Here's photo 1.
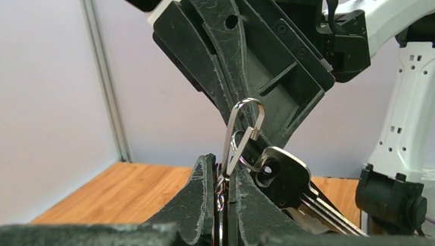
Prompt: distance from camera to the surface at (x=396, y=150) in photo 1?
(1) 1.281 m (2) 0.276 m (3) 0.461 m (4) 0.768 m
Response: 3

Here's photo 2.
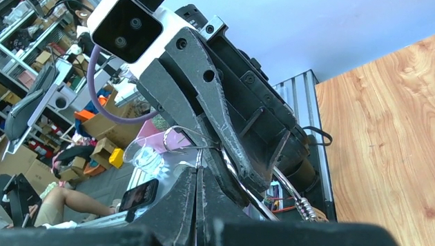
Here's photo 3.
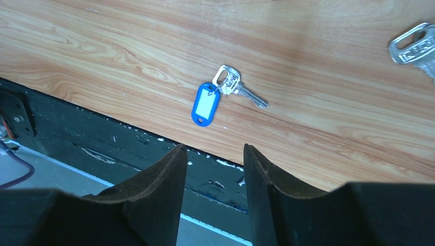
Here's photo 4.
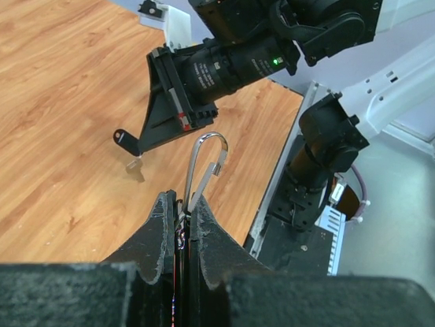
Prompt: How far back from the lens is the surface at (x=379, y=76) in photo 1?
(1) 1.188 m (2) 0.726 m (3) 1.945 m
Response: 2

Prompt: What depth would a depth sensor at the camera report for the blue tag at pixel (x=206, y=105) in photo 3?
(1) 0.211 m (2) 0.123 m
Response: 1

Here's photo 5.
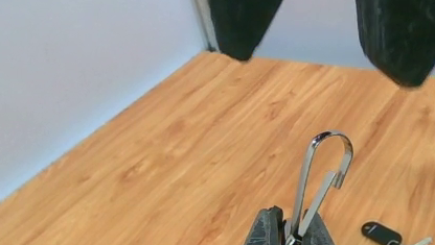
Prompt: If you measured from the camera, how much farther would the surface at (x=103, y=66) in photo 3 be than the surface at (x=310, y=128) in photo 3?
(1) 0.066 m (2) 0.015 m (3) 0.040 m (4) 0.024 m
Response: 3

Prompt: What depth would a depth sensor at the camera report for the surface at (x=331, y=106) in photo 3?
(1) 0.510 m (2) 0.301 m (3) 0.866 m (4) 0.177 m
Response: 4

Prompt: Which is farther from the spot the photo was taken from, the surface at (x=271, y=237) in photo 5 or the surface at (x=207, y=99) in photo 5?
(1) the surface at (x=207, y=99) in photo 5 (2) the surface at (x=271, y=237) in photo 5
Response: 1

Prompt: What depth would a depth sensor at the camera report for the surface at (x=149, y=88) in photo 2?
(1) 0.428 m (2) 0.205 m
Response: 2

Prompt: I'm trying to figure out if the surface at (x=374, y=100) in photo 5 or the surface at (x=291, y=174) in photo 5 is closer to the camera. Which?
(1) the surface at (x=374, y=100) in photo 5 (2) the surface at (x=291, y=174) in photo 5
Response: 2

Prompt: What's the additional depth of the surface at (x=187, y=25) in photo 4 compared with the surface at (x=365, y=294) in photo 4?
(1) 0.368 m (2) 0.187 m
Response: 1

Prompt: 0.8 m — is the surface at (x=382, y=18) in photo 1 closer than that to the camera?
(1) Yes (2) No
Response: 1

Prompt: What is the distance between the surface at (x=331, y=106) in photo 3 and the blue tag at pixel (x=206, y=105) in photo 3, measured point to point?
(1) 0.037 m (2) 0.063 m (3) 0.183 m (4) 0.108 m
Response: 4

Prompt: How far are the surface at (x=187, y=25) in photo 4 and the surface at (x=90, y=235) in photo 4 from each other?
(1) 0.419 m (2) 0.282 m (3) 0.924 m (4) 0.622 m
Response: 2

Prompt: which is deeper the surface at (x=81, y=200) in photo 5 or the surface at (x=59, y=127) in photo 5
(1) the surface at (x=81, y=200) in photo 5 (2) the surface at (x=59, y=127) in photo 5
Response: 2

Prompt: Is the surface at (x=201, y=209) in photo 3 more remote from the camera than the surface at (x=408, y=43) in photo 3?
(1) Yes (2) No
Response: 1

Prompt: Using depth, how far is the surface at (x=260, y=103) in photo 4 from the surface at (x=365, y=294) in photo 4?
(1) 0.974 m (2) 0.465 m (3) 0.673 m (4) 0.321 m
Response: 3

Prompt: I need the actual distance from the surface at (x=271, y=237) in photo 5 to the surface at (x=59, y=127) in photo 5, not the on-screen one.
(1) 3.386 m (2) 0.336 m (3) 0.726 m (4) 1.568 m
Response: 3

